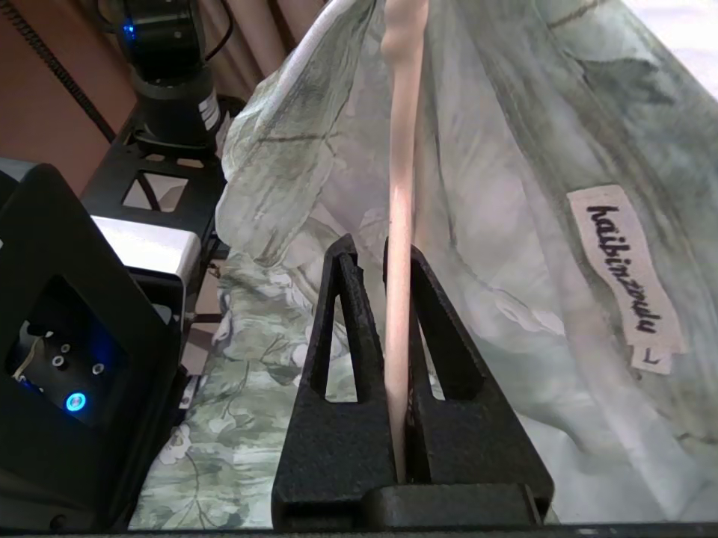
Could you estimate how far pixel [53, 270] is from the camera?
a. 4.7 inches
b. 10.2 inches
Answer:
b. 10.2 inches
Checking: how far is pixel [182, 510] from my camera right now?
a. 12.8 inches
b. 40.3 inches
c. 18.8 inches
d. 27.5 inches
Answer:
a. 12.8 inches
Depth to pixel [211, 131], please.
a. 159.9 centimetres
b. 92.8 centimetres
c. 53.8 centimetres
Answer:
c. 53.8 centimetres
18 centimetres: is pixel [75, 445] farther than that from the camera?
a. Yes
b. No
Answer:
a. Yes
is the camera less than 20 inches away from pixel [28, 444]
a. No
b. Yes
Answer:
b. Yes
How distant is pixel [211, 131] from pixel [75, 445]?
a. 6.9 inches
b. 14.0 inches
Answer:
b. 14.0 inches
